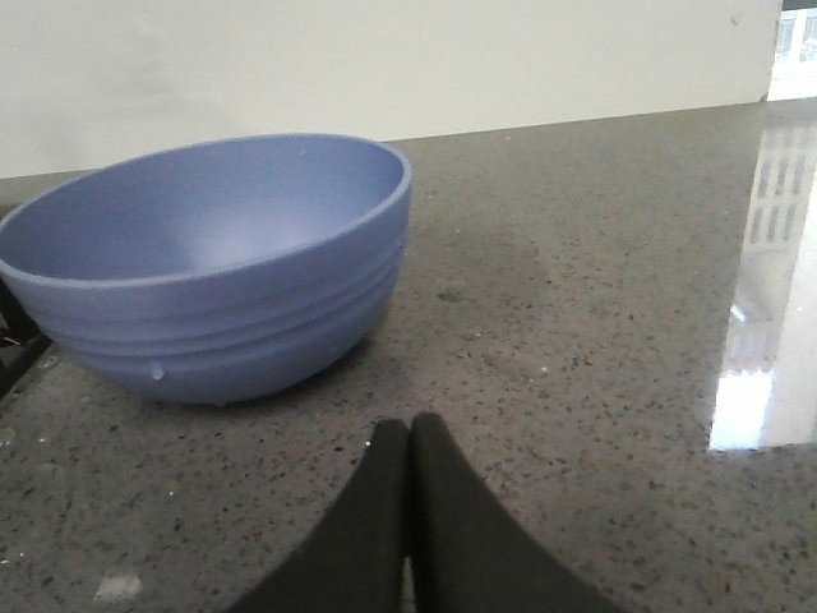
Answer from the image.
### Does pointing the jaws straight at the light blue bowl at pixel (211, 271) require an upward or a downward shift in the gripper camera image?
up

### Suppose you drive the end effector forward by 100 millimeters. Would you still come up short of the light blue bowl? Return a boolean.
False

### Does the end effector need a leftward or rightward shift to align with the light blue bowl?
left

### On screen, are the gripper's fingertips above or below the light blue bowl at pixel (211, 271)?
Below

